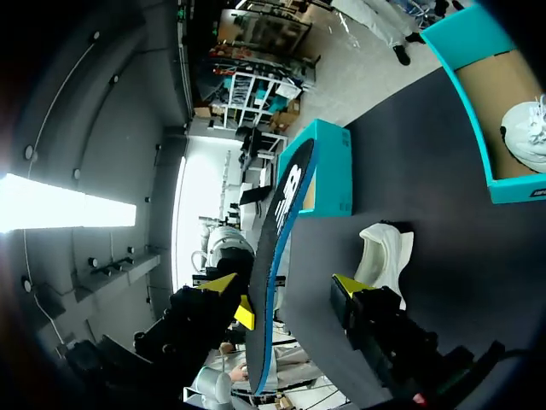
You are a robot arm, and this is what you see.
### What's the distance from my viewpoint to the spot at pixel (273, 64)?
around 92.1 in

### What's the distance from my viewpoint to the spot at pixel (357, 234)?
around 19.7 in

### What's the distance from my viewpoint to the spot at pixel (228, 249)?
around 11.4 in

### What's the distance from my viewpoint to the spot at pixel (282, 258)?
around 43.0 in

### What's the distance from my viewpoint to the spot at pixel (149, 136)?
around 125.8 in

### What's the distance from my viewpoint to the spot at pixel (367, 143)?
around 19.0 in

